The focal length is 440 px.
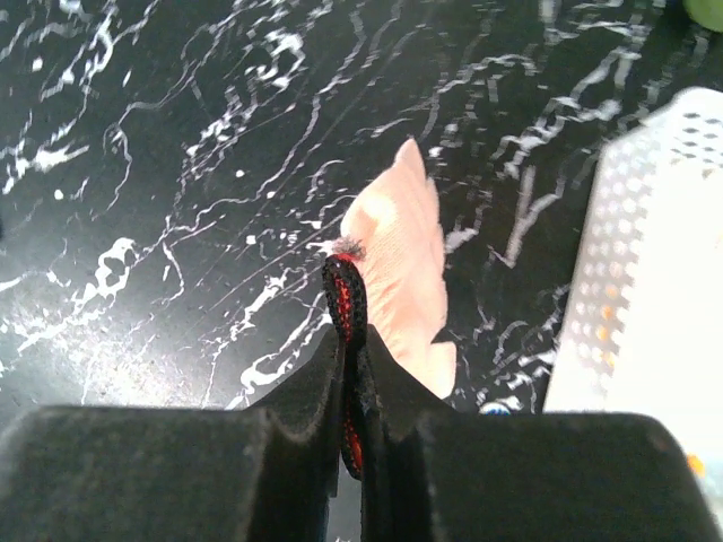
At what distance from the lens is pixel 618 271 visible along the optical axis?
0.972 feet

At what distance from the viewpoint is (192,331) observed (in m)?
0.32

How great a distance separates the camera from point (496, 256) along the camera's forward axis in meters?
0.34

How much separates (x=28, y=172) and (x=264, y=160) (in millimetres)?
163

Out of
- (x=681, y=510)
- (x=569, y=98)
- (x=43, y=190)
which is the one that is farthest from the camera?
(x=569, y=98)

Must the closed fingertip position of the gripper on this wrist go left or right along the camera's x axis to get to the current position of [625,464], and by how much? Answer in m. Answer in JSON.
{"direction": "right", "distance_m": 0.021}

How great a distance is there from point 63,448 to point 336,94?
0.33m

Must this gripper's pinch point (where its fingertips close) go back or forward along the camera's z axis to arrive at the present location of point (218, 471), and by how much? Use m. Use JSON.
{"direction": "back", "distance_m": 0.119}

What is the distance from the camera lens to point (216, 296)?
0.32 meters

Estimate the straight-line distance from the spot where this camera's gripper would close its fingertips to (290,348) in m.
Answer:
0.19

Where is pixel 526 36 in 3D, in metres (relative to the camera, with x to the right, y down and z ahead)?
(0.129, -0.187, 0.343)

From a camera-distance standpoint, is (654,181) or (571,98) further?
(571,98)

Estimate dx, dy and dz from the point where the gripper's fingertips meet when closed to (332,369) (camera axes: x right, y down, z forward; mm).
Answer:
(-4, 2, -48)

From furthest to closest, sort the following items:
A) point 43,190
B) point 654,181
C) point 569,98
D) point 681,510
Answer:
point 569,98, point 43,190, point 654,181, point 681,510

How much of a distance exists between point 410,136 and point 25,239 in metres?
0.29

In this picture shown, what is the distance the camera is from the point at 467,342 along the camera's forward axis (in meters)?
0.34

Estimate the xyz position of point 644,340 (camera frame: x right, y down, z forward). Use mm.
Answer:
(230, 53, 358)

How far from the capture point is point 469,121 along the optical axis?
13.37 inches

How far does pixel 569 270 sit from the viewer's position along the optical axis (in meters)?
0.35

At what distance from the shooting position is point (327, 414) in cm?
7.8

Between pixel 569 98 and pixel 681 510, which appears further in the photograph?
pixel 569 98

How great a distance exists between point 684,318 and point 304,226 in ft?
1.04

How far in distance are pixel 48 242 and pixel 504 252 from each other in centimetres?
33.4

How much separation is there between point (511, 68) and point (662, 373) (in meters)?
0.28

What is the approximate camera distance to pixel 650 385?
0.36m

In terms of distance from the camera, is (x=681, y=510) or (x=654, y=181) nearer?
(x=681, y=510)

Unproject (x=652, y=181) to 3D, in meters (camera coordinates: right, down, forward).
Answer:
(0.187, -0.061, 0.282)
